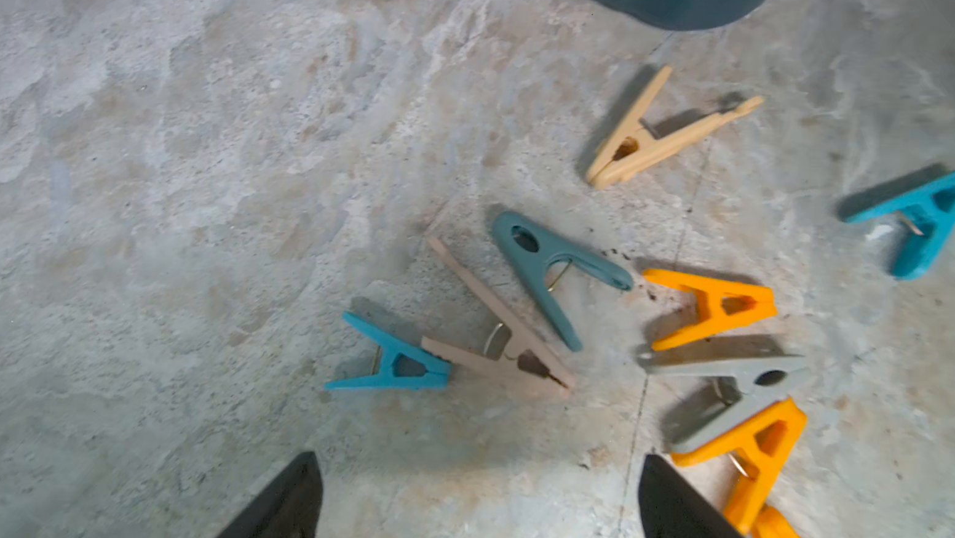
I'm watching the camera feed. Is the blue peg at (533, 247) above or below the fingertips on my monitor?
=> above
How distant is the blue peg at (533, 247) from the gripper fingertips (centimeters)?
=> 9.1 cm
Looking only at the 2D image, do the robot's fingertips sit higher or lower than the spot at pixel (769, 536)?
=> higher
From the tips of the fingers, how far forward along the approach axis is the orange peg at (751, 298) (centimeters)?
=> 6.7 cm
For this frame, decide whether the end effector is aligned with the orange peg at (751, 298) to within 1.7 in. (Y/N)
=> N
